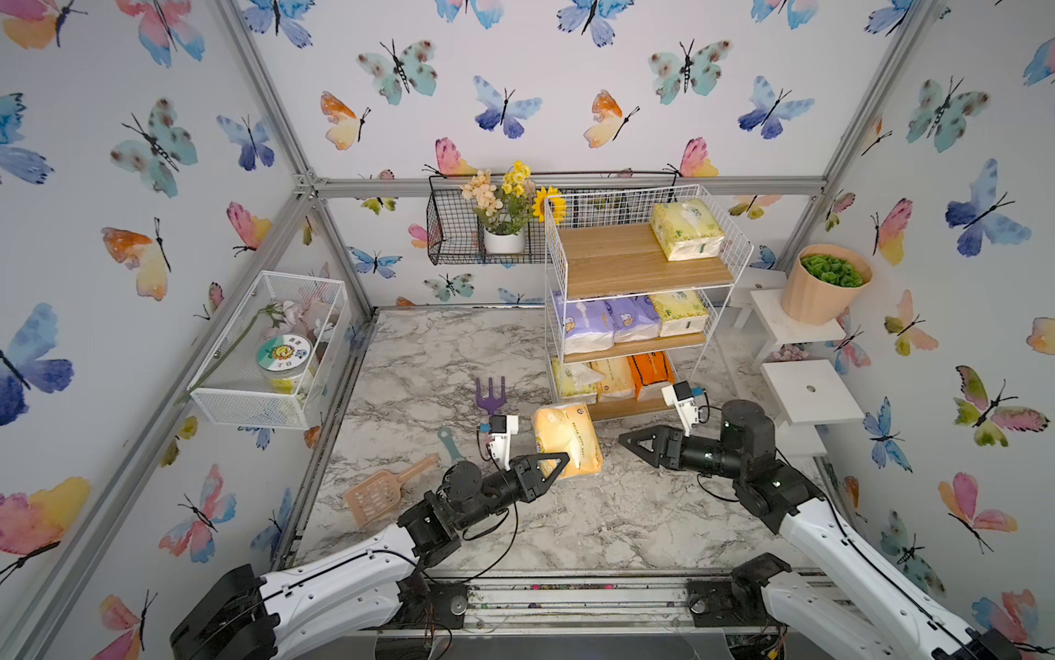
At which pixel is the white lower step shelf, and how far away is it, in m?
(808, 392), 0.863 m
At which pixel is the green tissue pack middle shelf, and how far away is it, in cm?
(686, 313), 80.1 cm
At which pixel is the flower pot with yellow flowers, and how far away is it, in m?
(501, 207), 0.867 m
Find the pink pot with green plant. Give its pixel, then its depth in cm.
(823, 279), 79.3 cm
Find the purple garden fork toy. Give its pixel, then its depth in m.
(491, 403), 1.029 m
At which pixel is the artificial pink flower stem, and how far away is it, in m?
(284, 315), 0.765 m
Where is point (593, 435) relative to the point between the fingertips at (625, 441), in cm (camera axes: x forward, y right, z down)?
-0.7, -5.6, -1.2
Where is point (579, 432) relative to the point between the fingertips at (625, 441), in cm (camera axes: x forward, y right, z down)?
-1.6, -8.0, -1.8
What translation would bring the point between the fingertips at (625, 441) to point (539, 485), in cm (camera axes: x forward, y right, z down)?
-6.7, -14.8, 5.6
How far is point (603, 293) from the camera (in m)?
0.688
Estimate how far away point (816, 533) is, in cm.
50.7
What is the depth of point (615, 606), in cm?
76.4
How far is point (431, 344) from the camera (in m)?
1.156
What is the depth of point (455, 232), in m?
1.023
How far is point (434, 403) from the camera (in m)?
1.029
